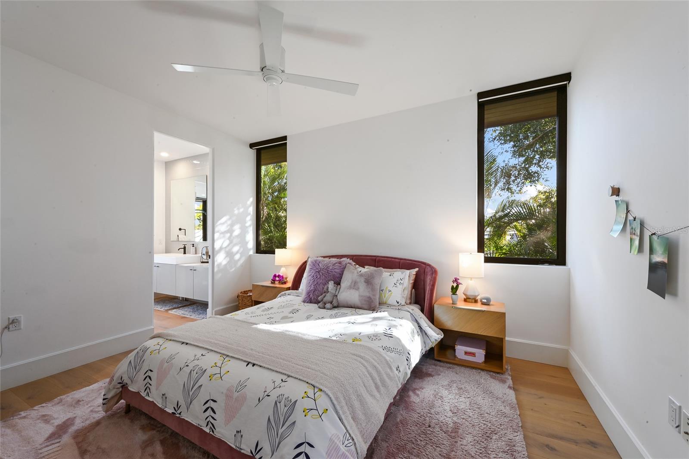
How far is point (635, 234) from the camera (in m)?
1.318
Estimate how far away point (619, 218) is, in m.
1.464
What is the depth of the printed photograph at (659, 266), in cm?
115.6
